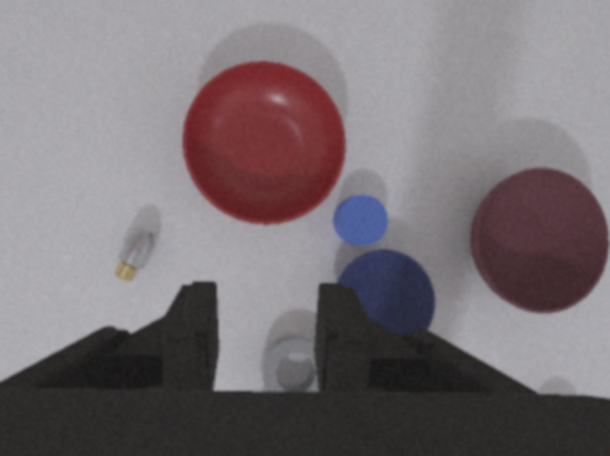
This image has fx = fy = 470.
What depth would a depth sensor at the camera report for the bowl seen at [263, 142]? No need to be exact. 15 in
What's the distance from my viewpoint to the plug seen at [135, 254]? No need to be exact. 14 in
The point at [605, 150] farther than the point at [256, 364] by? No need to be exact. 3 in
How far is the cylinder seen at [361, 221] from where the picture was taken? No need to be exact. 15 in
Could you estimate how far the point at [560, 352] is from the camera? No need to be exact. 18 in
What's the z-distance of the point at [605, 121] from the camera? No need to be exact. 18 in
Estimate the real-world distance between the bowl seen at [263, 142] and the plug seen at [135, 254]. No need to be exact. 5 in
